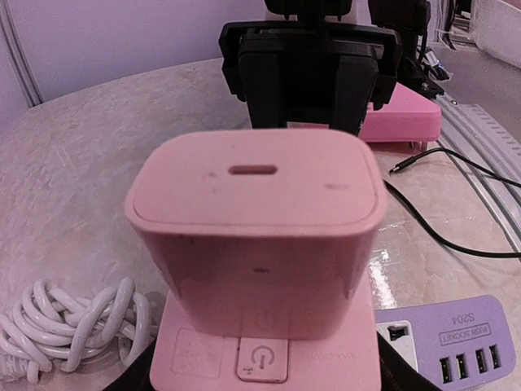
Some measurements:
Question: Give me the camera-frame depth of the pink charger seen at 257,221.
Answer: 4.8 centimeters

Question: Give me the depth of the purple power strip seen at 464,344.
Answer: 10.4 centimeters

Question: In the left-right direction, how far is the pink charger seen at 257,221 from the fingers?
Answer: left: 0.2 centimeters

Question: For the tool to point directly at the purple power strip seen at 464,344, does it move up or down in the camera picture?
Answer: down

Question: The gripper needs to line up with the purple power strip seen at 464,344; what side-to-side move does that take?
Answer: right: 9.9 centimeters

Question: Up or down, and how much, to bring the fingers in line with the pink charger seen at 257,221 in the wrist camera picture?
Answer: up: 6.2 centimeters

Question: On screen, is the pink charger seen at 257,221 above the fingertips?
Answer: yes

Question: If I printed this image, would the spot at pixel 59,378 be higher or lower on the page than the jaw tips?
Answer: lower

